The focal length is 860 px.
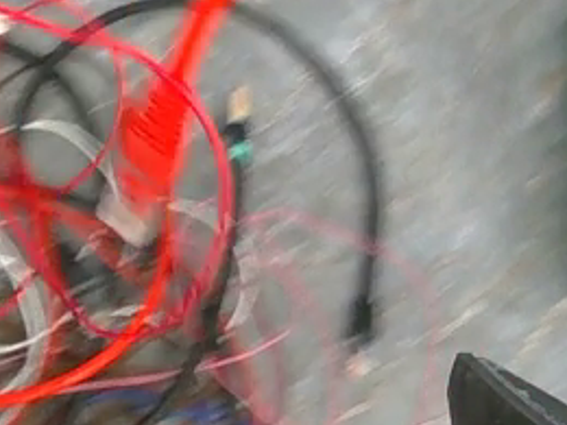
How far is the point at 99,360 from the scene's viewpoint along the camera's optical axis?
1.158ft

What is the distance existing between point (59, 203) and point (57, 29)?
0.311ft

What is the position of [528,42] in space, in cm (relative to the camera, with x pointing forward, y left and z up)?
(55.0, -15.1, 10.4)

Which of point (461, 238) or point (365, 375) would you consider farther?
point (461, 238)

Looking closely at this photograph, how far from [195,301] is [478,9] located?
26.9cm

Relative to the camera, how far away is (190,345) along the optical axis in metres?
0.398

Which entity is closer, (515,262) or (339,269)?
(339,269)

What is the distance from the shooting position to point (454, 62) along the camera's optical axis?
0.522m

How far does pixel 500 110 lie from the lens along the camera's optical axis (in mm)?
524

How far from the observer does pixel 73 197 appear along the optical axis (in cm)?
39.6

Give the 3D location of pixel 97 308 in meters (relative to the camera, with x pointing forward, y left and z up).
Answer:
(0.382, 0.085, -0.044)

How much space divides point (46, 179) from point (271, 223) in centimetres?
11.5

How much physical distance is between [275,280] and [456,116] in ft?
0.517

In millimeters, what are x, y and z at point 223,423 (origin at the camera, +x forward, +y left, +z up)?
(389, 28, -98)

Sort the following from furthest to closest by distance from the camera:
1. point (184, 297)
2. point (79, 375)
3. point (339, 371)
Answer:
point (339, 371), point (184, 297), point (79, 375)

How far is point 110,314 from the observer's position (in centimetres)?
38.4

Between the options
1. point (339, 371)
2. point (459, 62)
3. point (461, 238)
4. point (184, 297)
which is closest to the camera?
point (184, 297)

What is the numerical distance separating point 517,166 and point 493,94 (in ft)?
0.150

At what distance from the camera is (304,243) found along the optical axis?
445 millimetres

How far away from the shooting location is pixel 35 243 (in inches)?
14.67

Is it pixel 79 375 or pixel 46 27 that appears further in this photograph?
pixel 46 27

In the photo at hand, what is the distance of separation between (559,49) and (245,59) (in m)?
0.215

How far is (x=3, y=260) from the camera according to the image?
0.369 metres
